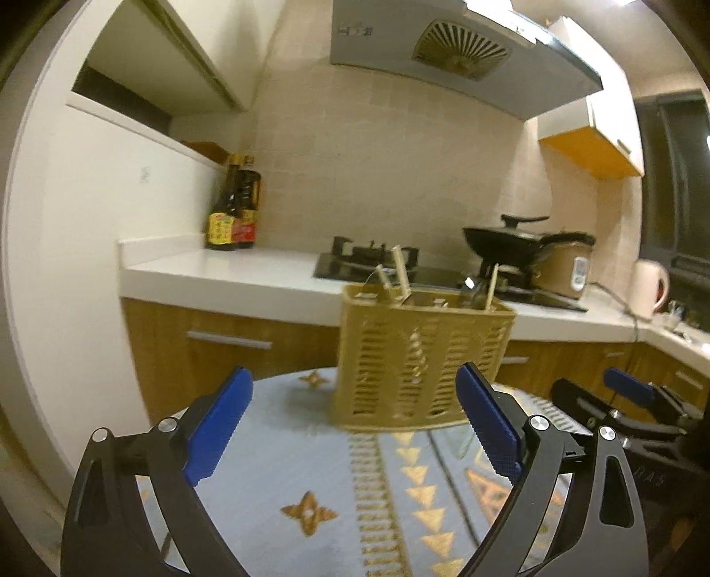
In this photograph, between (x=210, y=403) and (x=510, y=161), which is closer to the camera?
(x=210, y=403)

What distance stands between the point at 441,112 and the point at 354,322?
1032 millimetres

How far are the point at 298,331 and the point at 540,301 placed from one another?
571 millimetres

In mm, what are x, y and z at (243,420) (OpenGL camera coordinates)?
(-122, -137, -259)

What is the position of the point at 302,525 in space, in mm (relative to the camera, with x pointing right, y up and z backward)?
(-40, -177, -150)

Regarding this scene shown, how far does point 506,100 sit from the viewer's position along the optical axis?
79.9 centimetres

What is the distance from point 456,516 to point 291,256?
687mm

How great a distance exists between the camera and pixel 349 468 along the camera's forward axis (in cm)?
21.9

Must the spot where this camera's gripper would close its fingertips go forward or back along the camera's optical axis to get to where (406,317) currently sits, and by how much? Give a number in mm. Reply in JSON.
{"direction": "forward", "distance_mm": 109}

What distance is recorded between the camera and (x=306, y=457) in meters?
0.23

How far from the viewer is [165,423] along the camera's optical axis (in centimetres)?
6.5

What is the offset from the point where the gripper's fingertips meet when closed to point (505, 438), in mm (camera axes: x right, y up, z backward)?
(46, -9, 64)

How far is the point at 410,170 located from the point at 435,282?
0.53 m

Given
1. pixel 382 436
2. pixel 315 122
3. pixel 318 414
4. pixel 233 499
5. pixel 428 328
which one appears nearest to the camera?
pixel 233 499

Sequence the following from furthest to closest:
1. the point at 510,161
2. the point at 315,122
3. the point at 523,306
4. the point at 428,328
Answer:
1. the point at 510,161
2. the point at 315,122
3. the point at 523,306
4. the point at 428,328

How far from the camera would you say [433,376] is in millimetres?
260

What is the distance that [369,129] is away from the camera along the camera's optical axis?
0.87 metres

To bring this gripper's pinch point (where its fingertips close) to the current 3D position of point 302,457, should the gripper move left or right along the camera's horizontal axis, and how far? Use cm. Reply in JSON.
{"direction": "left", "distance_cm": 5.0}

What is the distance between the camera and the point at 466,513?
0.16 meters

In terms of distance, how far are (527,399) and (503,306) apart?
0.18 meters

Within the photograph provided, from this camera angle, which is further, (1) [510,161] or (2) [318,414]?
(1) [510,161]

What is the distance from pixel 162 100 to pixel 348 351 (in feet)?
3.36

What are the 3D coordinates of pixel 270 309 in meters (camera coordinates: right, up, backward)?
(-0.123, -0.021, -0.380)

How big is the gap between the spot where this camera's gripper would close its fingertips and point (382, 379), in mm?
139

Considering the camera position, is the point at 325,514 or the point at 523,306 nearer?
the point at 325,514

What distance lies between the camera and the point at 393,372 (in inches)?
10.08

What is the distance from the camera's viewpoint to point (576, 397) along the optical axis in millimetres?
106
